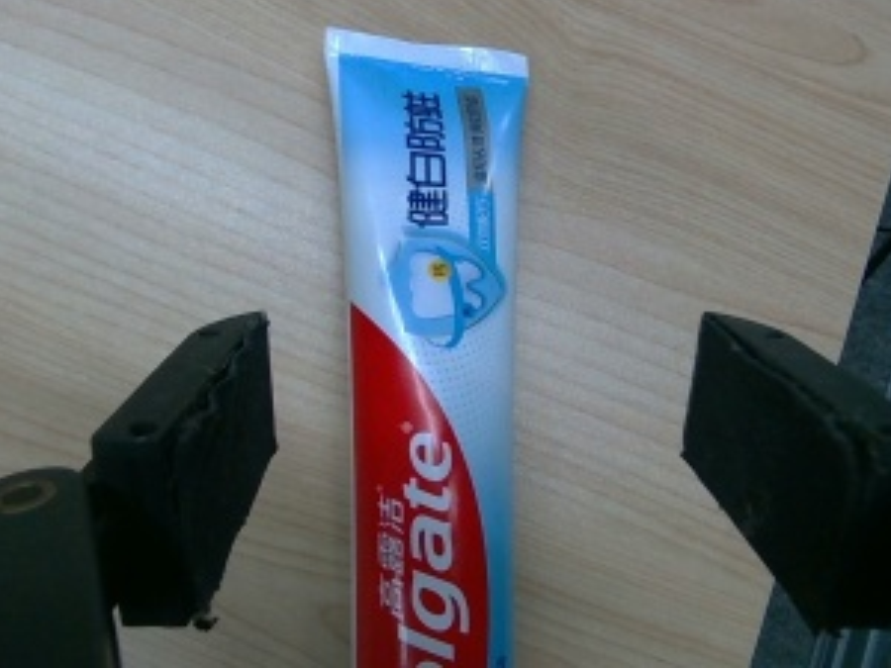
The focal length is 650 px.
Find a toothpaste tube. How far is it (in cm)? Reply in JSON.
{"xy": [426, 96], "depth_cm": 17.4}
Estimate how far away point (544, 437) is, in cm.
18.1
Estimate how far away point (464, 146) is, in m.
0.17
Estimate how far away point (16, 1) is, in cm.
17.3
